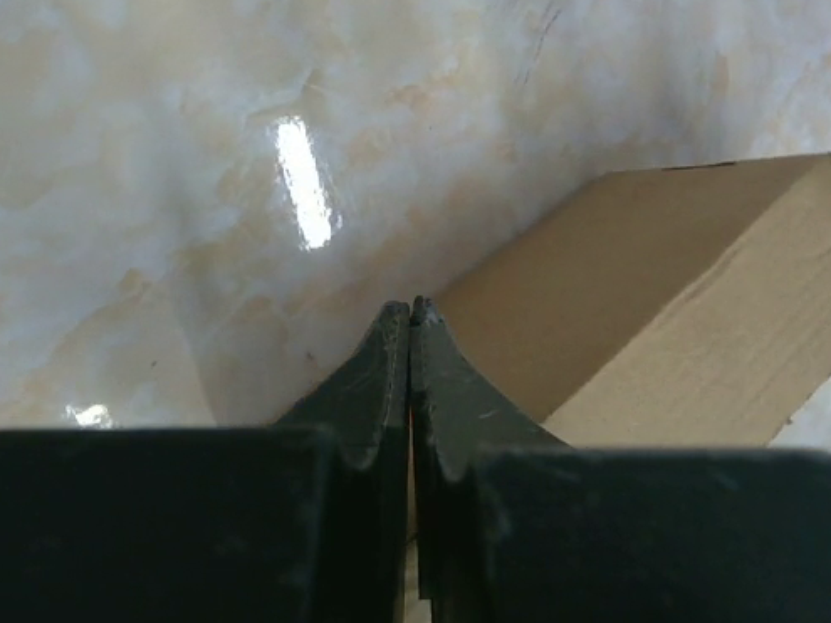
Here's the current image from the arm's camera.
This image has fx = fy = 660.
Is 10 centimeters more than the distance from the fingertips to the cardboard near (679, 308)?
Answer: Yes.
